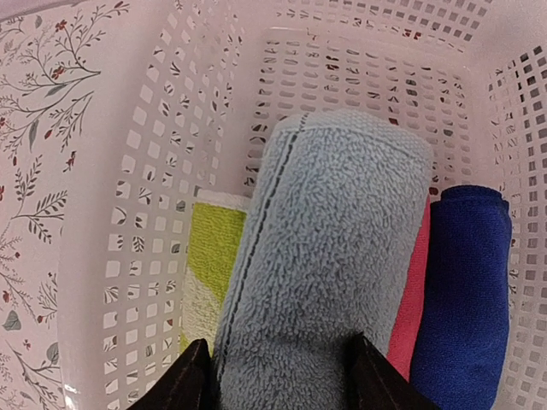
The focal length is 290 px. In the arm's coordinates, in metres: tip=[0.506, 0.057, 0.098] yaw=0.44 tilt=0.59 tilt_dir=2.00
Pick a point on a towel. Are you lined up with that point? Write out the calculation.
Towel: at (335, 215)
Where the gripper would land: (278, 351)
Error right in the image: about 0.017 m
Error up in the image: about 0.046 m
Image right, in the arm's axes = (cos(yaw), sin(yaw)) = (cos(0.44), sin(0.44)) = (0.905, 0.426)
Image up, in the arm's axes = (-sin(yaw), cos(yaw)) = (-0.426, 0.905)
Move = error right * image right + error up * image up = 0.017 * (0.905, 0.426) + 0.046 * (-0.426, 0.905) = (-0.004, 0.049) m
Goal = tip + move = (0.506, 0.057) + (-0.004, 0.049) = (0.502, 0.106) m
Distance to move = sqrt((-0.004)^2 + 0.049^2) = 0.049 m
Lined up (within 0.02 m)? 0.049 >= 0.02, so no
